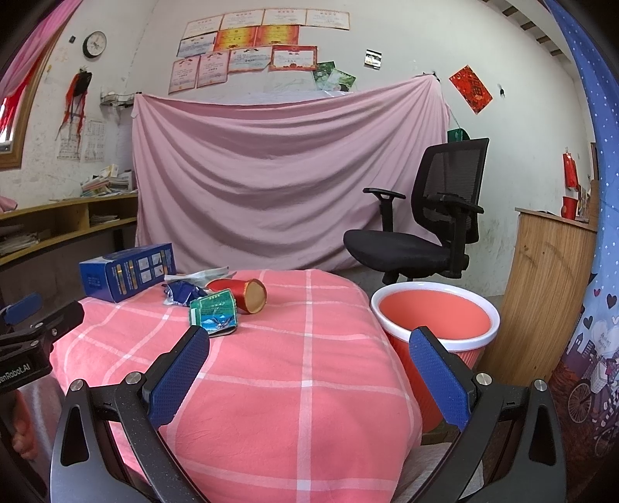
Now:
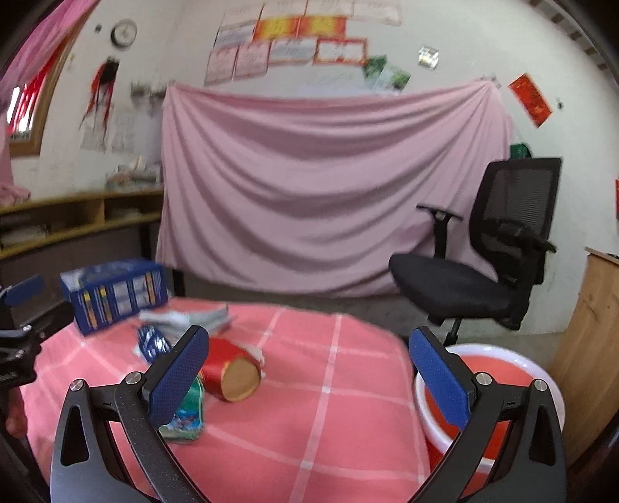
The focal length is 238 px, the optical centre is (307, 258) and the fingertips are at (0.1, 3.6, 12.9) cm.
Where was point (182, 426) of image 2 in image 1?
[222, 327]
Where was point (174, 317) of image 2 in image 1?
[192, 275]
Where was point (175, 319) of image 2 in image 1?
[193, 277]
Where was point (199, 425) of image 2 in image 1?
[234, 324]
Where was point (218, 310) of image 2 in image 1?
[222, 268]
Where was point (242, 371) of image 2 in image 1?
[256, 290]
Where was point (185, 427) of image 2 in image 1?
[225, 327]
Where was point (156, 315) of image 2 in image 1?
[177, 276]
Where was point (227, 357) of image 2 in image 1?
[244, 282]
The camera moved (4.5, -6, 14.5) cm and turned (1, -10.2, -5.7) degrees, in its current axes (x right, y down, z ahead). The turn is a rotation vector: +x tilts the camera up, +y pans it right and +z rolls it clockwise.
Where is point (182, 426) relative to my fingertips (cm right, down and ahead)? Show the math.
In image 1: (222, 327)
Lens distortion: too large to triangulate
Depth ≈ 14.2 cm
Right of the camera ≈ -10.5 cm
Down from the camera ≈ 14.0 cm
From the fingertips = (right, down, depth) - fingertips = (-10.5, 14.0, 14.2) - (0.1, 3.6, 12.9) = (-10.6, 10.4, 1.3) cm
Between the fingers? no
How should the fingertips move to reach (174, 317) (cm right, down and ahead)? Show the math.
In image 1: (192, 275)
Lens distortion: too large to triangulate
Depth ≈ 29.0 cm
Right of the camera ≈ -18.7 cm
Down from the camera ≈ 8.2 cm
From the fingertips = (right, down, depth) - fingertips = (-18.7, 8.2, 29.0) - (0.1, 3.6, 12.9) = (-18.8, 4.6, 16.1) cm
Between the fingers? no
